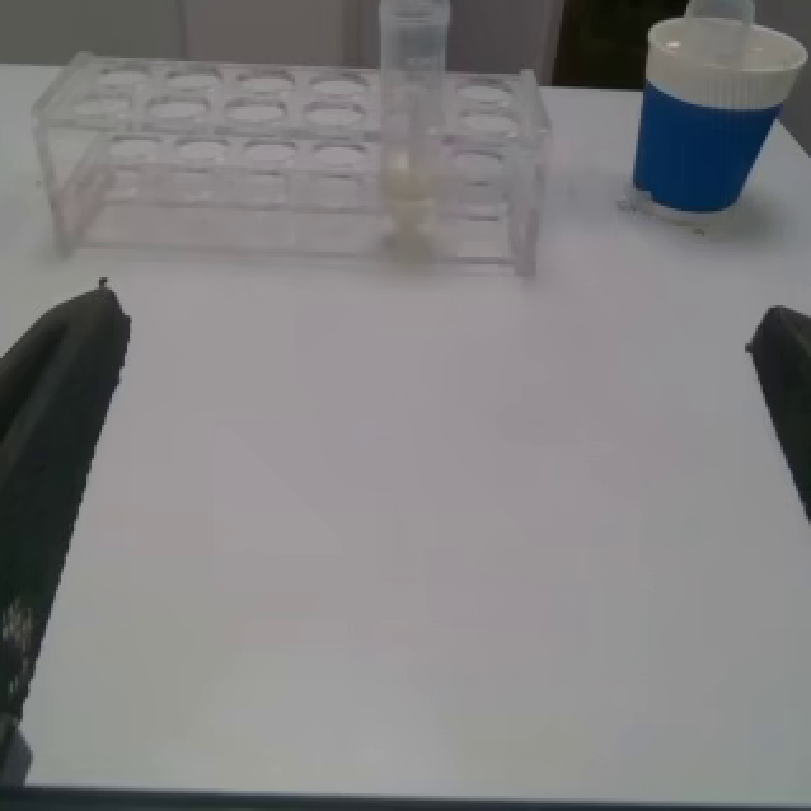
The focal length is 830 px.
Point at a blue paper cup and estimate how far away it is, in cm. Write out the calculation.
Position in the image: (723, 62)
Edge pixels: (708, 212), (730, 20)
Span in the image = √((730 - 708)² + (212 - 20)²) = 193 px
Physical span ≈ 9.8 cm
Depth = focal length · physical span / span in the image = 830 · 9.8 / 193 = 42.1 cm
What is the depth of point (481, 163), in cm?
39.0
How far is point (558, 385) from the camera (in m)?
0.351
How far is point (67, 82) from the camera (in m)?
0.405
